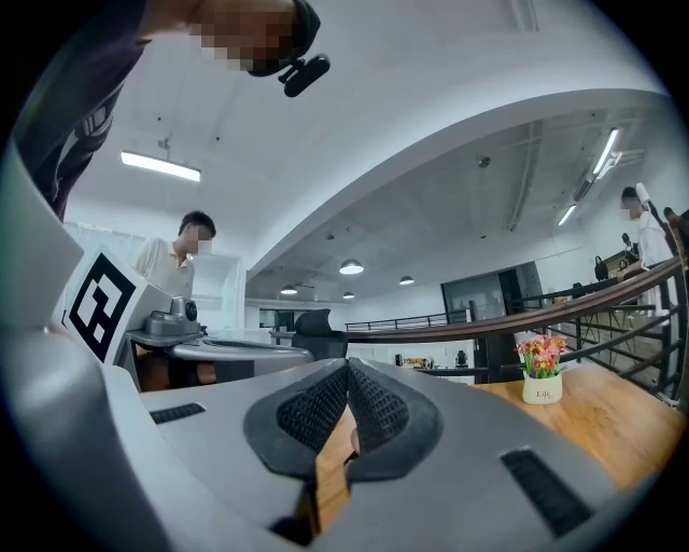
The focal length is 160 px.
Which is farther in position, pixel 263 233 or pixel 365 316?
pixel 365 316

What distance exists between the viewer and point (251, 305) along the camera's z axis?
19.612 ft

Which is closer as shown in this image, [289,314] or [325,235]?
[325,235]

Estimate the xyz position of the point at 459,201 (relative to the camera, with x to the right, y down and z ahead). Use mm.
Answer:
(2726, -1809, 3296)

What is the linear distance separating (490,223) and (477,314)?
3326 millimetres

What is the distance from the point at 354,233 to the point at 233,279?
3277 mm

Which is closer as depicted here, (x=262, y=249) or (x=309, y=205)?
(x=309, y=205)

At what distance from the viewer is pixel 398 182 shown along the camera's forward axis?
2893mm

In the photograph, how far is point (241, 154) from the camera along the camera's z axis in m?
2.276

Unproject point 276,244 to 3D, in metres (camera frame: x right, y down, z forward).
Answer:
(-1.086, -0.483, 2.368)

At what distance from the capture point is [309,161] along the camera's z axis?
2146 mm

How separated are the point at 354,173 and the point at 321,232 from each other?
2.933m

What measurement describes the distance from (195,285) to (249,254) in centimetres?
175.7

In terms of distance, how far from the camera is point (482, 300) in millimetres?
5084

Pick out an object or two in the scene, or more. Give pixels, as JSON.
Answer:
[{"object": "railing", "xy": [517, 325]}, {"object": "flower pot", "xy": [542, 375]}]

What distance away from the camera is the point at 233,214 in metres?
3.213

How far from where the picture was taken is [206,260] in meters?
2.881

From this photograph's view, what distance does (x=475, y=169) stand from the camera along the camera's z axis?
2.401m
